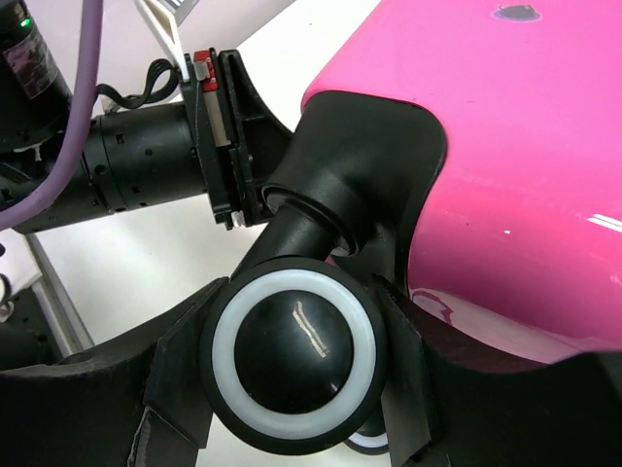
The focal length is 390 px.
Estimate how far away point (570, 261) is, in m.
0.095
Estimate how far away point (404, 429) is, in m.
0.092
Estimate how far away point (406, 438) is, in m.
0.089
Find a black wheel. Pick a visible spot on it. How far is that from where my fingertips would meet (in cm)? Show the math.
Where the fingertips would meet: pixel (299, 286), depth: about 14.9 cm
Black wheel: pixel (293, 352), depth: about 10.0 cm
Forward = object depth - fingertip depth = 10.0 - 14.9 = -4.9 cm
Right of the fingertips: about 0.0 cm
Down from the fingertips: about 1.1 cm
Straight-line distance = sqrt(forward^2 + right^2 + down^2) = sqrt((-4.9)^2 + 0.0^2 + 1.1^2) = 5.0 cm
